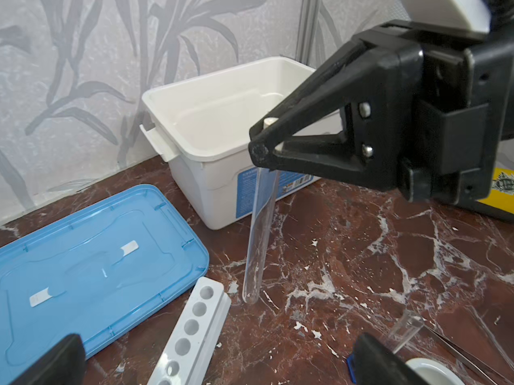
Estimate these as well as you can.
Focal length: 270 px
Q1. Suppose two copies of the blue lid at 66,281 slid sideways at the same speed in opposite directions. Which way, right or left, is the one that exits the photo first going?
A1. left

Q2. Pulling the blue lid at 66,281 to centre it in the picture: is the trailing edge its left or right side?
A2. left

